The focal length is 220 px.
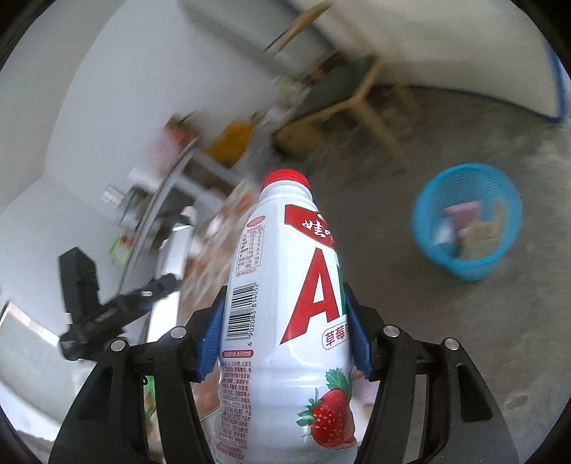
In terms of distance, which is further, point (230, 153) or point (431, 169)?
point (230, 153)

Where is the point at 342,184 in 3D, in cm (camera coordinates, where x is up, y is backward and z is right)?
(26.1, -107.0, 30.3)

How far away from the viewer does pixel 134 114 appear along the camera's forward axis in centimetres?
170.7

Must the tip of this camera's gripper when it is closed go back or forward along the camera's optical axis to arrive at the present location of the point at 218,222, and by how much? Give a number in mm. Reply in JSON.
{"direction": "forward", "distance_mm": 488}

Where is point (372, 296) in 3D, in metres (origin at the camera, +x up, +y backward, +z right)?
(-0.198, -0.660, 0.292)

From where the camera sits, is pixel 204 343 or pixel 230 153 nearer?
pixel 204 343

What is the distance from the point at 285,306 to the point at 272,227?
3.5 centimetres

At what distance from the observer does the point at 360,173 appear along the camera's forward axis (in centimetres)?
99.8

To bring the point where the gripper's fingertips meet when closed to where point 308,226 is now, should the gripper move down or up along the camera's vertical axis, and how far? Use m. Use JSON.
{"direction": "up", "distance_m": 0.041}

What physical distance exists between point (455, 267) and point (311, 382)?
1.342 feet

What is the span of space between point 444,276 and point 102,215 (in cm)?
340.8

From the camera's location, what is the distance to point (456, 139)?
0.602m

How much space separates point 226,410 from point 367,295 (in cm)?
69.3

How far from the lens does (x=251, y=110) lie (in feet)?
6.369

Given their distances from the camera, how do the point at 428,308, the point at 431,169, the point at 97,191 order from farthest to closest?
the point at 97,191 > the point at 431,169 > the point at 428,308

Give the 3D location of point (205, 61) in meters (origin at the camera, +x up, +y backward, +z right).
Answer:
(1.724, -1.559, -0.765)

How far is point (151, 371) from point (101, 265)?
2740 mm

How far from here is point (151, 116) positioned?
5.834ft

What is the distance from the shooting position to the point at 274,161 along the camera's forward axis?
1476 millimetres

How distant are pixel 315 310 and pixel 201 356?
0.153 feet

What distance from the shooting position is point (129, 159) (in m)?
1.968

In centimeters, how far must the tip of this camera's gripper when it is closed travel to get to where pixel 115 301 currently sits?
15.1

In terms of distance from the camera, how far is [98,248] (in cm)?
195.7

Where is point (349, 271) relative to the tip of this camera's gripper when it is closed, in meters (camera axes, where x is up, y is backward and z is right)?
(-0.094, -0.665, 0.248)

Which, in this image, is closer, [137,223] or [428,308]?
[428,308]

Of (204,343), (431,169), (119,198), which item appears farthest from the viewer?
(119,198)

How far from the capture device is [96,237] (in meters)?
2.006
